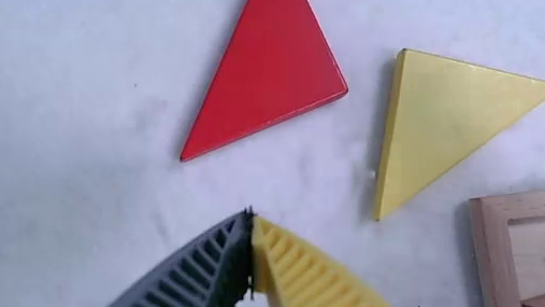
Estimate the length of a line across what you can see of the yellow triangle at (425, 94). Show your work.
Real span ≈ 4.6 cm
Edge pixels: (397, 55), (469, 155)
Span in the image = sqrt((469 - 397)^2 + (155 - 55)^2) = 123 px
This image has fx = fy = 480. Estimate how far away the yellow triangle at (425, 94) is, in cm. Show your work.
Depth = focal length * real span / span in the image = 480 * 4.6 / 123 = 18.0 cm
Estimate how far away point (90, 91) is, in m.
0.175
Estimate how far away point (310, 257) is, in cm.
10.7
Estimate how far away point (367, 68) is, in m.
0.191
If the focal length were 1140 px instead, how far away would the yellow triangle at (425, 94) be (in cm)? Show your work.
Depth = focal length * real span / span in the image = 1140 * 4.6 / 123 = 42.6 cm
